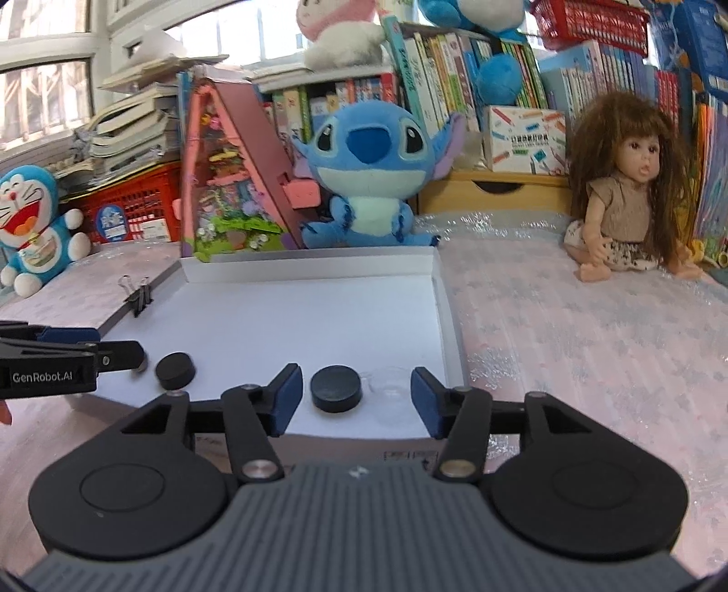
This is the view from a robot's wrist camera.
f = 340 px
Input: What distance is the black round lid located at (335,385) from the camera at? A rough figure will do.
Output: 21 centimeters
Input: Any idea how wide the black round lid located at (335,385) is? A rough figure will do.
Output: 3 centimeters
Input: please estimate depth for the binder clip
A rough figure will do.
Output: 30 centimeters
Input: What's the range from the camera to the shallow white cardboard box? A rough figure will do.
Output: 30 centimeters
